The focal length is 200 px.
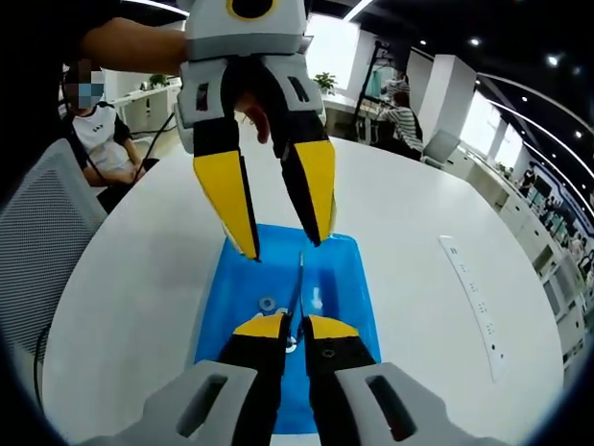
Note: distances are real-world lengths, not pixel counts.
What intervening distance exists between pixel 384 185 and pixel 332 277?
0.311 m

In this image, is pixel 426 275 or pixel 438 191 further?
pixel 438 191

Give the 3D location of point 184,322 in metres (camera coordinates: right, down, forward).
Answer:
(-0.103, 0.091, 0.149)

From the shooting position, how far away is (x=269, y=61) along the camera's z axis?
0.098 m

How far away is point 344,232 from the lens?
282mm

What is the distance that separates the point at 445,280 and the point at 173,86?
3.659m

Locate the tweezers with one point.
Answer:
(297, 288)

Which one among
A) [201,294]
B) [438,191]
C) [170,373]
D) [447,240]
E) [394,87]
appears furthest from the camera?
[394,87]

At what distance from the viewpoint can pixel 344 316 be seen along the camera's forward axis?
6.70 inches

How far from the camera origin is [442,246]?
11.89 inches

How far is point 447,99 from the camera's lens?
2.493m

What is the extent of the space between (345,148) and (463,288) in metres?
0.491

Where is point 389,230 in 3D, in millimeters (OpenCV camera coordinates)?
(149, 12, 306)

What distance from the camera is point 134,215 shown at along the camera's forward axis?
0.229 meters

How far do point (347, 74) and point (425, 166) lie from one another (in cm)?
376.0

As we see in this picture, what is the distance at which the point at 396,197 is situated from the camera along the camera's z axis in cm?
39.9

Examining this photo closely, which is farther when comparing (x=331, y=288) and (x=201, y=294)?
(x=331, y=288)

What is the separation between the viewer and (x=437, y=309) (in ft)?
0.655
